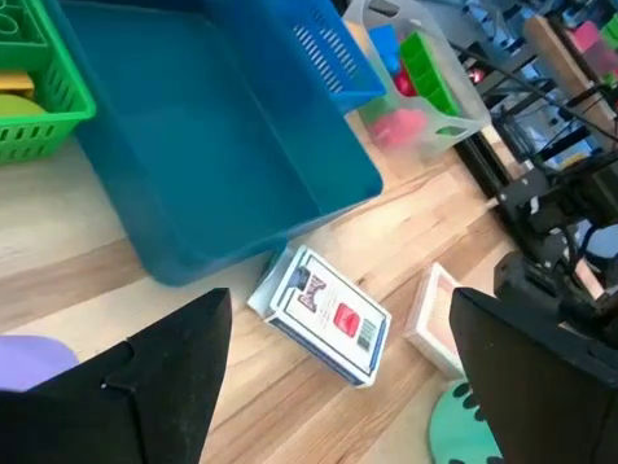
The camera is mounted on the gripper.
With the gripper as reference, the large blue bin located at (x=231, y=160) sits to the left.
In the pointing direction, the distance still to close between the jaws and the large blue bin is 0.25 meters.
